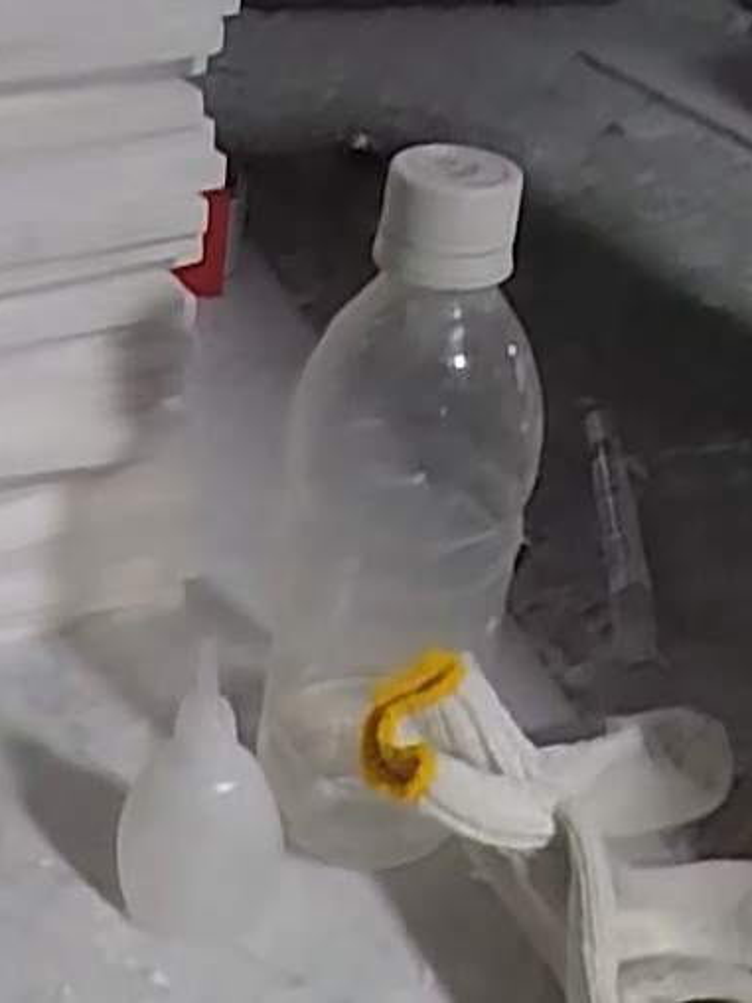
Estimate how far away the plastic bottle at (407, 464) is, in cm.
35.4
